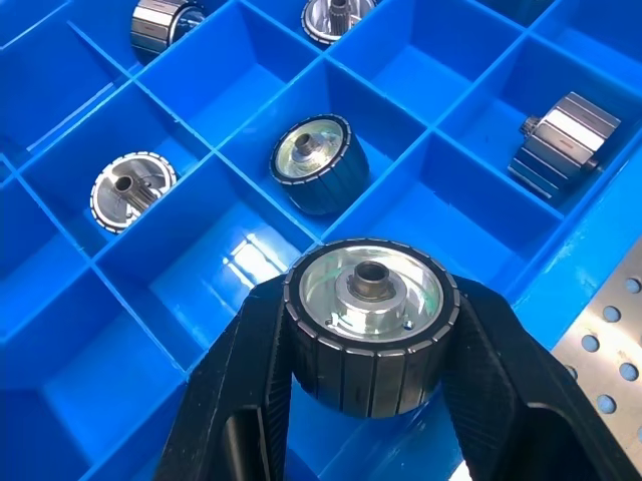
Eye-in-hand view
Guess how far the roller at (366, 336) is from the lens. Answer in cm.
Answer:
It's about 7.3cm away.
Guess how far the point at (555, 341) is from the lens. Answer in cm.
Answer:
It's about 9.7cm away.
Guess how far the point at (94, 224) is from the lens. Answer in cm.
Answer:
It's about 18.3cm away.
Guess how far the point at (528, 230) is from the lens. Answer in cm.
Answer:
It's about 14.0cm away.
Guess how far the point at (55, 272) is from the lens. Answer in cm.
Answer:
It's about 17.9cm away.
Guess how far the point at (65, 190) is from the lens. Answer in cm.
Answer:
It's about 17.3cm away.
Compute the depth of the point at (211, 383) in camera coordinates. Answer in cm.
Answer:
The camera is 6.3cm from the point at (211, 383).
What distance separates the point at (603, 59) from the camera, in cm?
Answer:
The point at (603, 59) sits about 18.1cm away.
